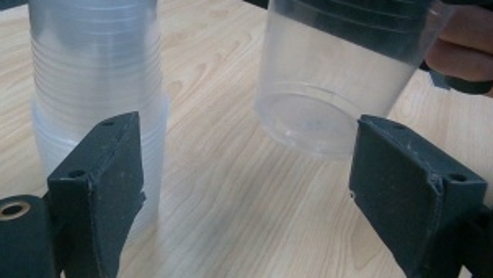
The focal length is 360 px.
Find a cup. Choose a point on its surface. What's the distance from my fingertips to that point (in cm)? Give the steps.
Where the fingertips would meet: pixel (245, 151), depth ~ 11.4 cm
Cup: pixel (358, 15), depth ~ 10.3 cm
Ahead = object depth - fingertip depth = 10.3 - 11.4 = -1.1 cm
Right of the fingertips ~ 3.2 cm
Down from the fingertips ~ -4.0 cm
Total distance = sqrt(ahead**2 + right**2 + down**2) = sqrt((-1.1)**2 + 3.2**2 + (-4.0)**2) = 5.2 cm
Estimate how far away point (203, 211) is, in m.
0.259
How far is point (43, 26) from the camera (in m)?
0.144
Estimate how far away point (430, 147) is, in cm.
7.9
